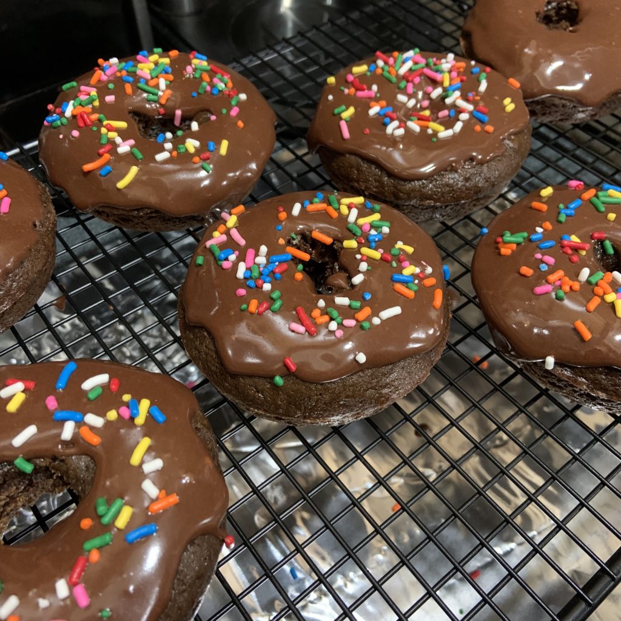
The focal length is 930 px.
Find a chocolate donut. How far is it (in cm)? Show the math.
Position in the image: (315, 307)
Endpoints: (179, 309), (447, 305)
Size in the image = √((447 - 179)² + (309 - 305)²) = 268 px
Physical size ≈ 7.7 cm
Depth = focal length · physical size / size in the image = 930 · 7.7 / 268 = 26.7 cm
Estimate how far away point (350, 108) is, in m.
0.314
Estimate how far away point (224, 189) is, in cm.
29.8
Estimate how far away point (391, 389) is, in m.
0.266
